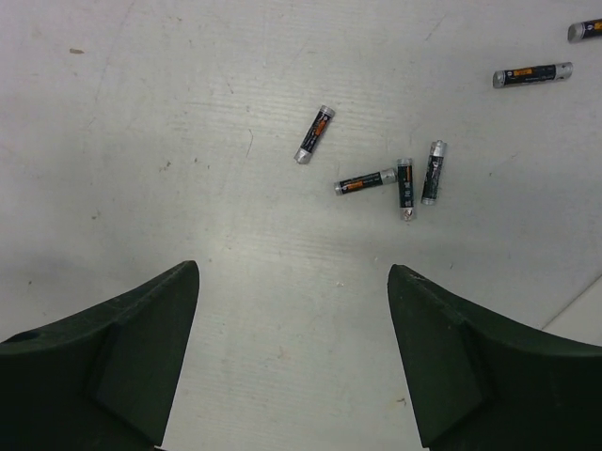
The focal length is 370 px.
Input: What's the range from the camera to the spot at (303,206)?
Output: That's 27.6cm.
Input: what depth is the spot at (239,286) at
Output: Approximately 29.8cm.
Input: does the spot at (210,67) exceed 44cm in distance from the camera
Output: No.
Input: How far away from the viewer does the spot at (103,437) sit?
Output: Looks like 7.7cm.
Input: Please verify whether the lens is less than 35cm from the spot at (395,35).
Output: Yes.
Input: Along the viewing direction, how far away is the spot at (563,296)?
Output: Approximately 25.3cm.
